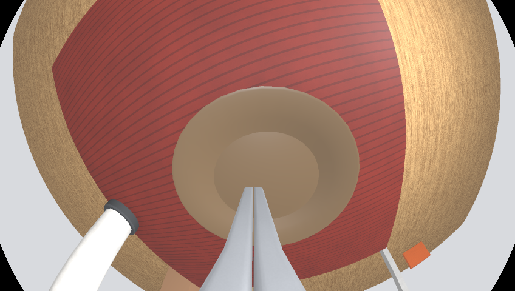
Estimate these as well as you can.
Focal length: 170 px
State whether the spot at (244, 173) appears left or right of the gripper.
Answer: left
Please state the horizontal and vertical adjustment that aligns the gripper's axis with the spot at (316, 139). (Unit: centimeters)
Answer: 7.2 to the right and 0.6 up
What advance is still needed to bring the fingertips level with the plate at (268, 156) (centimeters)? Digits only.
Answer: 8.6
Distance and direction, both horizontal and vertical, from the gripper's aim to the spot at (276, 83) (centimeters)?
Answer: 2.5 to the right and 6.6 up
how far forward must the claw go to be level with the spot at (276, 83)
(Unit: centimeters) Digits only.
Answer: 9.2
